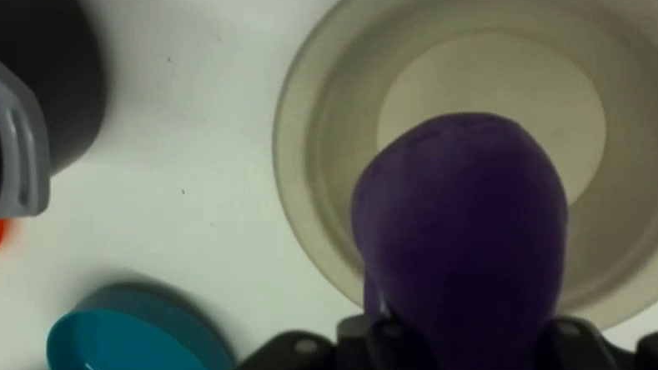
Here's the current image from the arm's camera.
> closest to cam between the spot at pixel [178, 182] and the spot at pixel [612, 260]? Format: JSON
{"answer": "spot at pixel [612, 260]"}
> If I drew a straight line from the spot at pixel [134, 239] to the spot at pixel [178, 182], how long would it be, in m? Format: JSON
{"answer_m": 0.050}
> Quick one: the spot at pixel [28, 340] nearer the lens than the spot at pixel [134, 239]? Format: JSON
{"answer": false}
